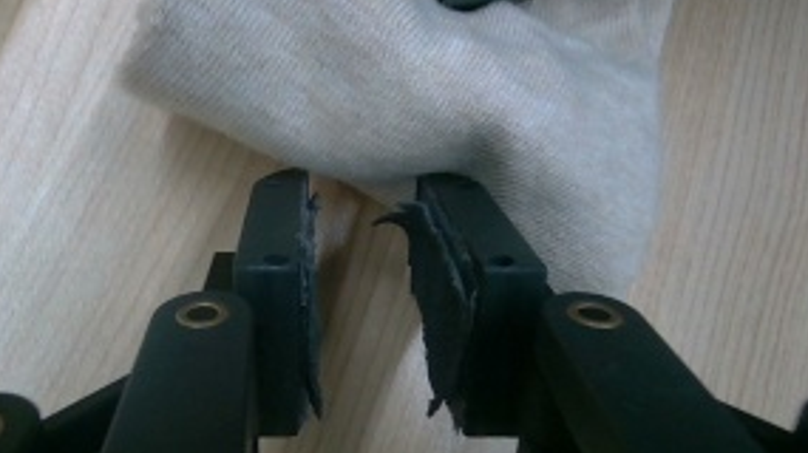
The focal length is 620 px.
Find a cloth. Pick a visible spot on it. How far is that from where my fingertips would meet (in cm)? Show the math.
Where the fingertips would meet: pixel (347, 203), depth ≈ 10.8 cm
Cloth: pixel (301, 49), depth ≈ 8.6 cm
Ahead = object depth − fingertip depth = 8.6 − 10.8 = -2.2 cm
Right of the fingertips ≈ -0.7 cm
Down from the fingertips ≈ -2.1 cm
Straight-line distance = √(ahead² + right² + down²) = √((-2.2)² + (-0.7)² + (-2.1)²) = 3.1 cm
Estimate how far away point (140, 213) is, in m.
0.109
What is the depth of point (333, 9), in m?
0.084
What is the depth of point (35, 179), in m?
0.108
